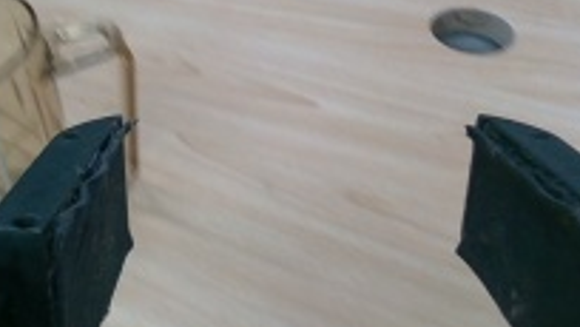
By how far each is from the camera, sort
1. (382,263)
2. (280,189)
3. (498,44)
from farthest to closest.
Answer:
(498,44) > (280,189) > (382,263)

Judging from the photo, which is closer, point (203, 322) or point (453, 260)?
point (203, 322)

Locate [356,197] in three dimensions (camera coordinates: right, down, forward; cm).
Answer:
(3.0, 1.5, 28.8)

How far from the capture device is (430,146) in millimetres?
312

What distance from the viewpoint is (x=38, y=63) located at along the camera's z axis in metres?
0.206

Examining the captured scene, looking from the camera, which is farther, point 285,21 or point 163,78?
point 285,21

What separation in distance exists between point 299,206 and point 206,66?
0.115 meters

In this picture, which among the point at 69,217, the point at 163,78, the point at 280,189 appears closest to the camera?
the point at 69,217

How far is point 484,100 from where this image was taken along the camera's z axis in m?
0.336

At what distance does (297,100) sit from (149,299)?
13.7 centimetres

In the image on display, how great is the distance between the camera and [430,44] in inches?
14.59

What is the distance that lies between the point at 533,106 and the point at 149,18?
9.19 inches

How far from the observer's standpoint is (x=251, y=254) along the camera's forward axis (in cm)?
26.5

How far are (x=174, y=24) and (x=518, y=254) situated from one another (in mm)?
326

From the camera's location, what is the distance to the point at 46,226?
0.068m

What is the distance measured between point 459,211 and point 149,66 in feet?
0.617

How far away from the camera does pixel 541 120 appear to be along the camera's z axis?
0.325m

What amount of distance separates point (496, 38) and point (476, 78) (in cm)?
4.4

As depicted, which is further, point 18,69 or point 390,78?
point 390,78

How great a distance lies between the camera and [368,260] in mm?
265

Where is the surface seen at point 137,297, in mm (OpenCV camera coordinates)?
(-62, 54, 250)

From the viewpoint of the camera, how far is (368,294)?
0.831 ft

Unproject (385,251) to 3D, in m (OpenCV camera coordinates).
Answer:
(0.040, 0.037, 0.268)
